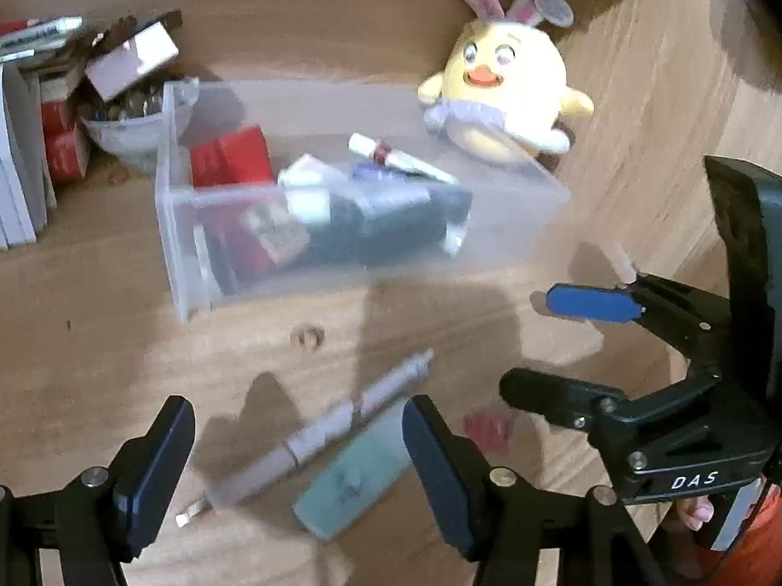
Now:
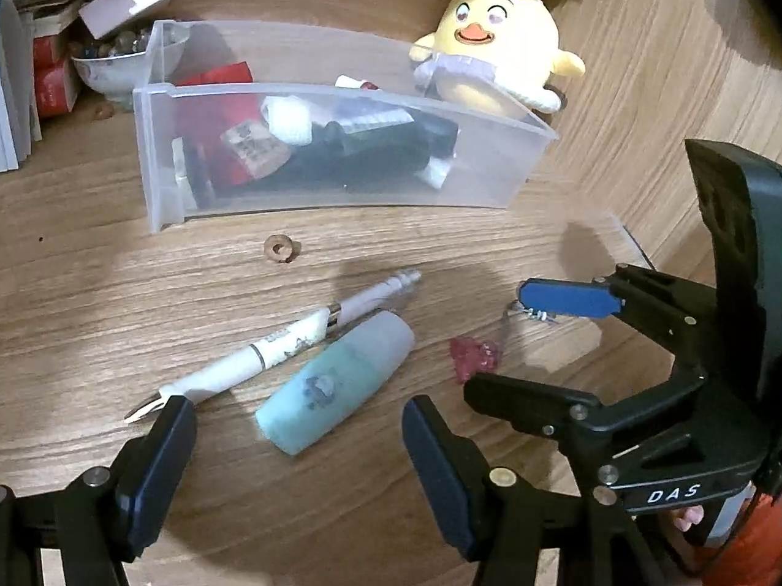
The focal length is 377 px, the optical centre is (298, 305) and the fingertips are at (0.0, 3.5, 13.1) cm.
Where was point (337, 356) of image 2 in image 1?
[363, 451]
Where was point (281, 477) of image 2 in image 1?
[316, 556]
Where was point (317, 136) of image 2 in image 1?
[336, 218]
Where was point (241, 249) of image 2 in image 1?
[268, 338]
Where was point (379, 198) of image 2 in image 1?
[397, 273]
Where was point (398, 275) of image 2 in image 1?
[416, 357]
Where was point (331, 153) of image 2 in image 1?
[350, 234]
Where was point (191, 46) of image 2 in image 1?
[201, 106]
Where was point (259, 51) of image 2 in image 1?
[269, 106]
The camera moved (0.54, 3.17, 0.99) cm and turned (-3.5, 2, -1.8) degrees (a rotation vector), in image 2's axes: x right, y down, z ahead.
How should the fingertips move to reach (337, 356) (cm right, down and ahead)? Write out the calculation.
In image 1: (363, 451)
Lens distortion: too large to triangulate
Depth by eye ≈ 13.8 cm
Right of the camera = (x − centre x) × depth / focal length = (337 − 298) × 13.8 / 377 = 1.4 cm
Down from the camera = (y − centre y) × depth / focal length = (356 − 305) × 13.8 / 377 = 1.9 cm
From the fingertips = (right, down, depth) − fingertips = (1.4, 1.9, 13.8) − (0.0, 3.5, 13.1) = (1.4, -1.6, 0.7) cm
Would the fingertips close on that exact spot? maybe
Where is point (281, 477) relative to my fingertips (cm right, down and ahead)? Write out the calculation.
In image 1: (316, 556)
Lens distortion: too large to triangulate
Depth by eye ≈ 12.0 cm
Right of the camera ≈ -0.6 cm
Down from the camera ≈ 5.9 cm
From the fingertips = (right, down, depth) − fingertips = (-0.6, 5.9, 12.0) − (0.0, 3.5, 13.1) = (-0.6, 2.4, -1.1) cm
Would the fingertips close on that exact spot? no
